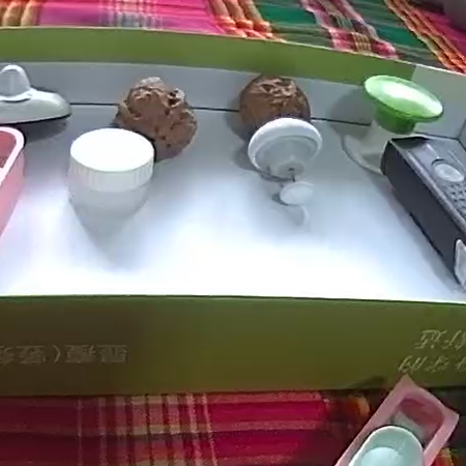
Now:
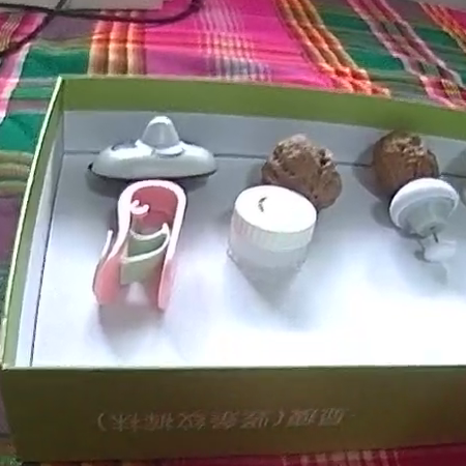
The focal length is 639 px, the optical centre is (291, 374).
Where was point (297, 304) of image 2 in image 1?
[127, 245]
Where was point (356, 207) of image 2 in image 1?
[217, 151]
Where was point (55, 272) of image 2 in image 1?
out of view
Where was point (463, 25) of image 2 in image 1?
out of view
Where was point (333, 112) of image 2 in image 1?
[205, 57]
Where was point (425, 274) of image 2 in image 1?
[280, 218]
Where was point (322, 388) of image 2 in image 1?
[94, 320]
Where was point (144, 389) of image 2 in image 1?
out of view
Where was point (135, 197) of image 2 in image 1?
out of view
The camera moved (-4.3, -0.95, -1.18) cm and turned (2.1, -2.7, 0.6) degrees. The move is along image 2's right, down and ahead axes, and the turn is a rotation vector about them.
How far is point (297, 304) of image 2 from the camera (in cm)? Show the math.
In image 1: (127, 245)
Lens distortion: too large to triangulate
Estimated depth ≈ 20.4 cm
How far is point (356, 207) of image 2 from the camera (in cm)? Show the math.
In image 1: (217, 151)
Lens distortion: too large to triangulate
Estimated depth ≈ 24.6 cm
